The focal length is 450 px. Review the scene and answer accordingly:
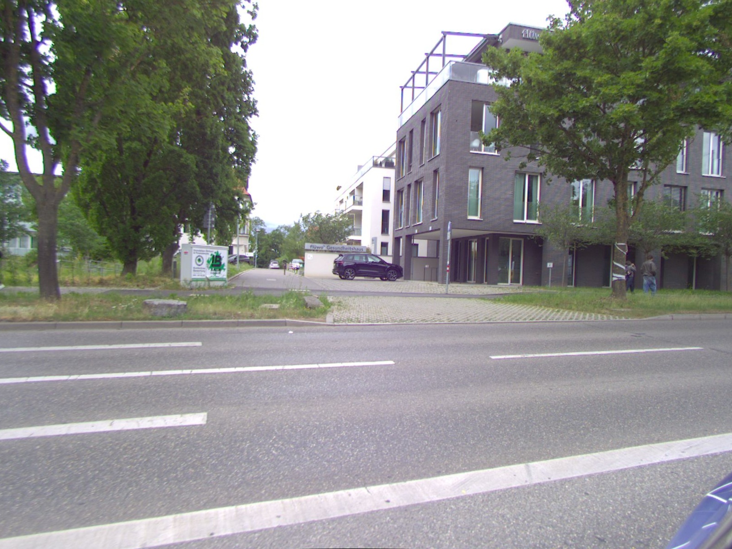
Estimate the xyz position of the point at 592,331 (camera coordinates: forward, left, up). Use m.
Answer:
(9.41, -4.63, -1.11)

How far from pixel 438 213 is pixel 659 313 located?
13724mm

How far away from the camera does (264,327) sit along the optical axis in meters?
8.58

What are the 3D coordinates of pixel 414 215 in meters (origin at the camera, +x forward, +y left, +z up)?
(28.78, -3.08, 3.58)

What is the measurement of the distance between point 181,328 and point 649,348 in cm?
820

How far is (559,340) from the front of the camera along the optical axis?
27.4 ft

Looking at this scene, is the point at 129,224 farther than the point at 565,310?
Yes

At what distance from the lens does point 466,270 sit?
1169 inches

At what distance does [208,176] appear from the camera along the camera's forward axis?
1743cm

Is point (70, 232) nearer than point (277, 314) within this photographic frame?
No

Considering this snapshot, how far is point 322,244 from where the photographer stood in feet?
105

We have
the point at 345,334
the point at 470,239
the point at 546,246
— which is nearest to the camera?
the point at 345,334

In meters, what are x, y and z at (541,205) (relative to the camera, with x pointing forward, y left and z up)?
(23.08, -8.86, 3.34)

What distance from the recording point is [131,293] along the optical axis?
1292 cm

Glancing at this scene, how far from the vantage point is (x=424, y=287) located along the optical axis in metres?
20.8

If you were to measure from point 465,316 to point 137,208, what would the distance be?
11.6 m

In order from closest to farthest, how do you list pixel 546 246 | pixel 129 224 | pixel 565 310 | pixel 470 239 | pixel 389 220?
pixel 565 310 → pixel 129 224 → pixel 546 246 → pixel 470 239 → pixel 389 220

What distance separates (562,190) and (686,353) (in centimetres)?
1972

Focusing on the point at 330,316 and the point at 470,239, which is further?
the point at 470,239

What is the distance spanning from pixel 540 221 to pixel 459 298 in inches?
448

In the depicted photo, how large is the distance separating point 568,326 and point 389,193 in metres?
31.8

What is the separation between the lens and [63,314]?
831 cm

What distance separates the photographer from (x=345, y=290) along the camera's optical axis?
59.1ft
